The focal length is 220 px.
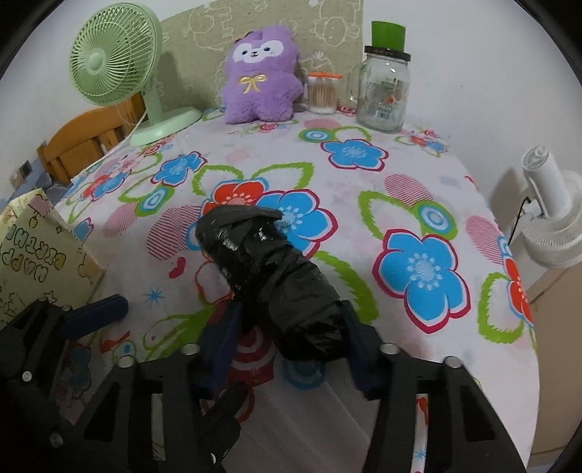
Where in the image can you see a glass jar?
(386, 91)

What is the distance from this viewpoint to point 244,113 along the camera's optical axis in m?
0.318

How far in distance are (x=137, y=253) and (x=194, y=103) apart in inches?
18.64

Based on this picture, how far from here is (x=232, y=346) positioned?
89mm

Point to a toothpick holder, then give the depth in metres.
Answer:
(322,95), 0.327 metres

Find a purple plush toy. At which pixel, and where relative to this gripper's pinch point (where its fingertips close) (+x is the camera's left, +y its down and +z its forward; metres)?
(262,76), offset (0.044, -0.312, 0.150)

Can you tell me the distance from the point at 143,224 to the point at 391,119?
0.358 meters

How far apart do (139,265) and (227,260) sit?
9.6 centimetres

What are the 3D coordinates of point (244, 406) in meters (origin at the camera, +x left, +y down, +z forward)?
(0.023, 0.081, 0.093)

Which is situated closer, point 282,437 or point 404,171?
point 282,437

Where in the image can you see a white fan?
[553, 218]

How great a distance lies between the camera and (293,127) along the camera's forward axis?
30.8cm

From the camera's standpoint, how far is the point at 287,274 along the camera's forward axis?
4.30 inches

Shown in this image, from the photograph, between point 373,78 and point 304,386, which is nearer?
point 304,386

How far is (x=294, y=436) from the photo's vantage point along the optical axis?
82mm

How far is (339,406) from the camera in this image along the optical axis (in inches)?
3.59

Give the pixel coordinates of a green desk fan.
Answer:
[120, 69]

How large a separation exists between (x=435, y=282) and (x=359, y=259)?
0.060 m

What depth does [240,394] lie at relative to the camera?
8.8 cm

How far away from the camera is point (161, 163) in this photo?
266mm

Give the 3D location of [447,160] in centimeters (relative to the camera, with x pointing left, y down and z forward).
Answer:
(-23.3, -13.1, 25.0)

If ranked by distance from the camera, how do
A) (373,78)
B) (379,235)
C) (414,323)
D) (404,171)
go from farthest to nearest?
1. (373,78)
2. (404,171)
3. (379,235)
4. (414,323)
